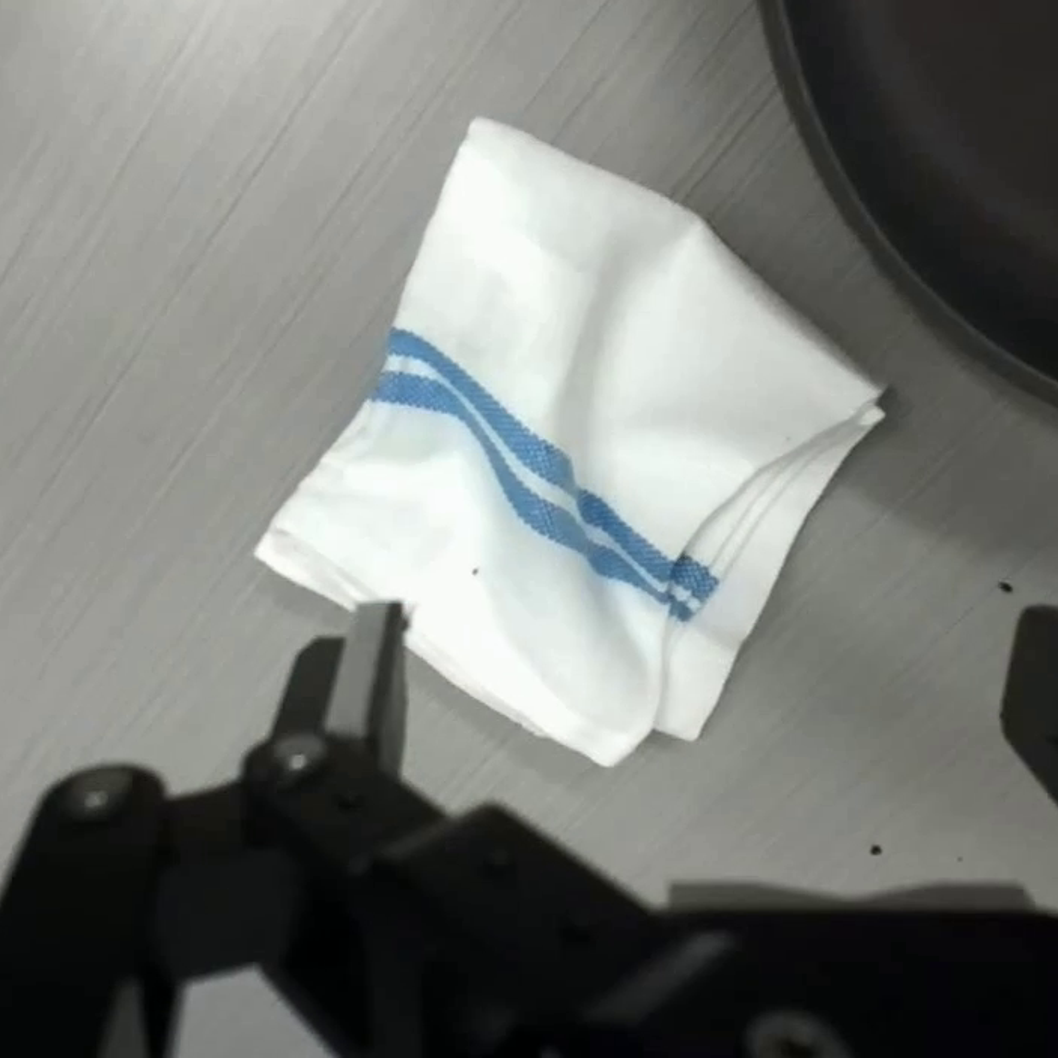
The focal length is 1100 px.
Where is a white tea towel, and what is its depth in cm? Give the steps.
Location: (563, 488)
Edges: (444, 674), (703, 222)
Apparent size = sqrt((703 - 444)**2 + (674 - 222)**2) = 521 px
Physical size ~ 17.3 cm
Distance = focal length * physical size / apparent size = 1100 * 17.3 / 521 = 36.5 cm
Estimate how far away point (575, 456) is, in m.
0.36
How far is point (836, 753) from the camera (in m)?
0.40
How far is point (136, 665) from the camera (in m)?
0.40
